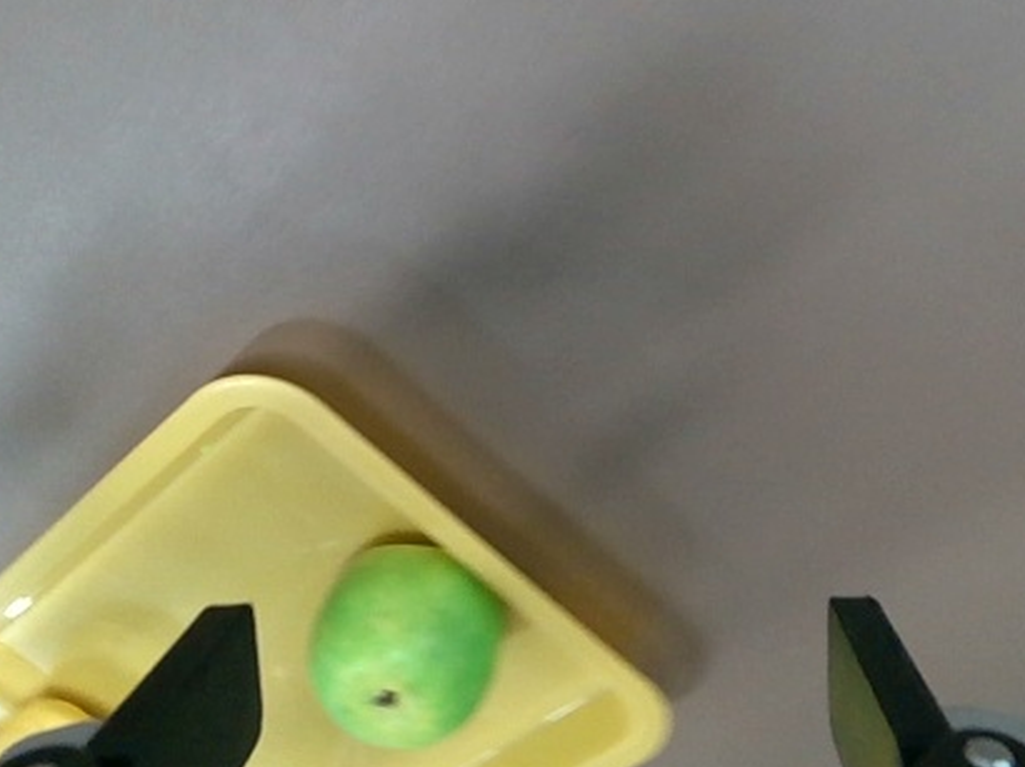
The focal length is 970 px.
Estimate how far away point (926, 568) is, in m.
0.415
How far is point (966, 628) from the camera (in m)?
0.427
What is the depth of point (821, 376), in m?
0.377
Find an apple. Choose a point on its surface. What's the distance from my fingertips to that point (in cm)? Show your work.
Where the fingertips would meet: pixel (544, 618), depth ≈ 16.4 cm
Apple: pixel (406, 643), depth ≈ 38.8 cm
Forward = object depth − fingertip depth = 38.8 − 16.4 = 22.4 cm
Right of the fingertips ≈ -7.1 cm
Down from the fingertips ≈ 9.2 cm
Distance = √(forward² + right² + down²) = √(22.4² + (-7.1)² + 9.2²) = 25.2 cm
